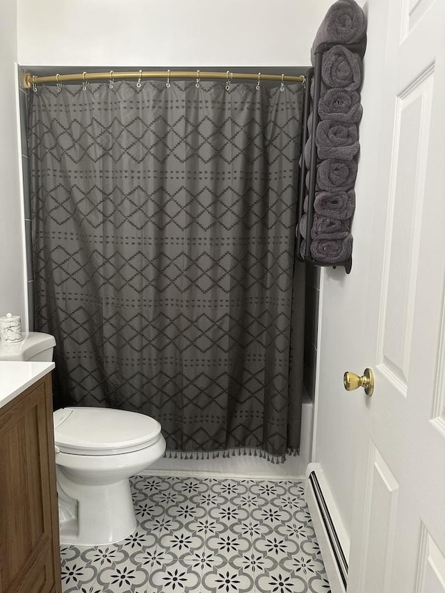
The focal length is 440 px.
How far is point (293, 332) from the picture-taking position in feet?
7.09

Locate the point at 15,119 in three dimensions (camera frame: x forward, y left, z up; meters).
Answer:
(2.03, 0.96, 0.82)

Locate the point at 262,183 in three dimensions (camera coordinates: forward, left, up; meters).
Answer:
(2.07, -0.19, 0.53)

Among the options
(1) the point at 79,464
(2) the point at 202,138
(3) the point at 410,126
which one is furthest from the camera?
(2) the point at 202,138

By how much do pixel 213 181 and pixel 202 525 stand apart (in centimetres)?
155

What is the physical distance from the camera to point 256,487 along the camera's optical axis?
2.21 m

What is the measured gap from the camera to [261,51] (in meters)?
1.98

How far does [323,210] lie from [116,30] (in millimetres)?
1275

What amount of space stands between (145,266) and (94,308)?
0.34m

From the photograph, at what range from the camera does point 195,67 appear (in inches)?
79.2

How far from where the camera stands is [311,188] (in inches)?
64.7

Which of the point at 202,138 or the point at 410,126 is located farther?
the point at 202,138

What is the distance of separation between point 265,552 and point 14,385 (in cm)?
124

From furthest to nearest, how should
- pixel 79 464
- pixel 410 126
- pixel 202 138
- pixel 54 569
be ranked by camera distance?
pixel 202 138, pixel 79 464, pixel 54 569, pixel 410 126

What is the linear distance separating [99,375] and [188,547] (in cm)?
90

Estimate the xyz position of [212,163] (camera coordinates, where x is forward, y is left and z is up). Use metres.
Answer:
(2.04, 0.05, 0.62)

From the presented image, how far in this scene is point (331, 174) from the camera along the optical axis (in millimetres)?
1599

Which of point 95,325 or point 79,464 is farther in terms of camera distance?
point 95,325

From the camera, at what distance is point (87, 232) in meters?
2.12

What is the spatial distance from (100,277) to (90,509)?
103cm

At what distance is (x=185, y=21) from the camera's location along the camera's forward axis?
197 centimetres

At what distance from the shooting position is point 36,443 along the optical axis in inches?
49.4

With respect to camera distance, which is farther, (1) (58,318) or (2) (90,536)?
(1) (58,318)
